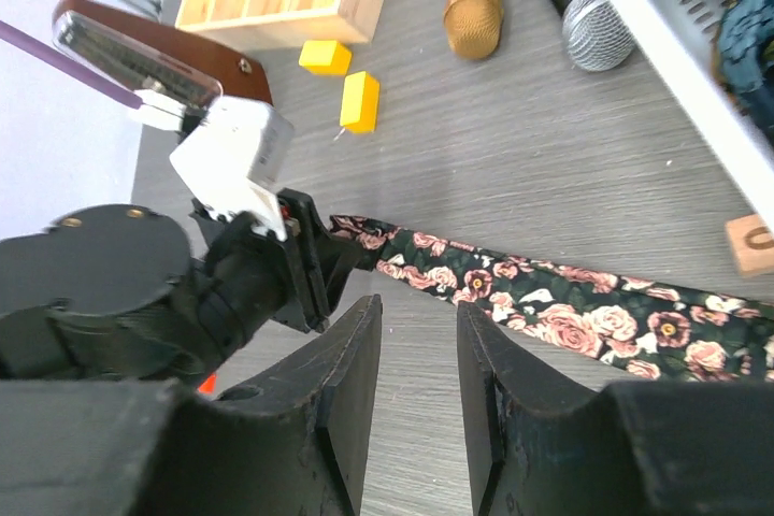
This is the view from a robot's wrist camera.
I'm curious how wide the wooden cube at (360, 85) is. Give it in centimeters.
Roughly 3.3 centimeters.
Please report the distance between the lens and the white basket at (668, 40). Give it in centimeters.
Roughly 22.1 centimeters.
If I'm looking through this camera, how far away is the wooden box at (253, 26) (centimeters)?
Roughly 51.0 centimeters.
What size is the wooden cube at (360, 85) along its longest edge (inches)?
Roughly 2.3 inches.
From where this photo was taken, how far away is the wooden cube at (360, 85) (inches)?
Roughly 17.4 inches.
